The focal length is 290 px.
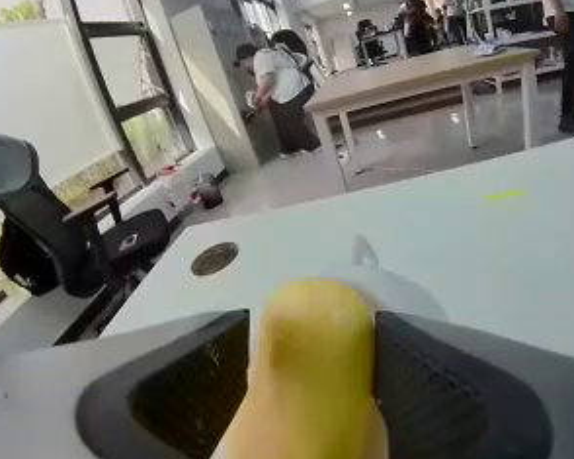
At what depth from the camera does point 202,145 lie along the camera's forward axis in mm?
2939

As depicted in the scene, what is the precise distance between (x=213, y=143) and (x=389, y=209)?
2.853m

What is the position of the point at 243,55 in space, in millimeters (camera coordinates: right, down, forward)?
(-472, -1702, 2600)

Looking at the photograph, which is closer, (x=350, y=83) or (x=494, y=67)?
(x=494, y=67)

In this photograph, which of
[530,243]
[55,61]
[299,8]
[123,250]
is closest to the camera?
[530,243]

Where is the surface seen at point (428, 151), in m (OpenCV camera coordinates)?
(0.993, -0.528, 1.868)

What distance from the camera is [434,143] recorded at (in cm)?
192.8

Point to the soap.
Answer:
(305, 403)

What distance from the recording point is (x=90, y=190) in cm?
137.4

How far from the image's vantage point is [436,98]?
2.595m

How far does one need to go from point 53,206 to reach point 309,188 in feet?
5.059

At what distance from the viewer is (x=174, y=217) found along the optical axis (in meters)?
2.242

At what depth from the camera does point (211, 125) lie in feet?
9.150

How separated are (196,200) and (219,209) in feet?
0.691

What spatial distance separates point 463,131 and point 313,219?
217.6cm

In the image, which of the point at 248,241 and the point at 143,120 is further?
the point at 143,120

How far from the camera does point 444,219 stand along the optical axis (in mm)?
248

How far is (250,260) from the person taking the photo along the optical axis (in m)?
0.312
